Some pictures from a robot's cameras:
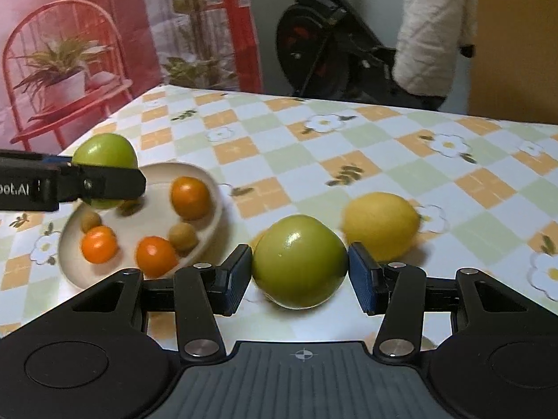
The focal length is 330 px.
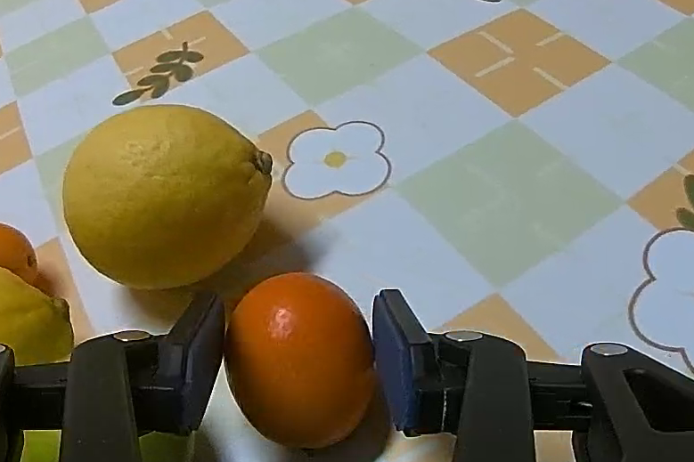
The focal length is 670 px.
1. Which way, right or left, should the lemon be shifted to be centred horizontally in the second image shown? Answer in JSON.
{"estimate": "right"}
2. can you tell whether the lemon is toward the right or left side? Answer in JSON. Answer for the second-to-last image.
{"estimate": "right"}
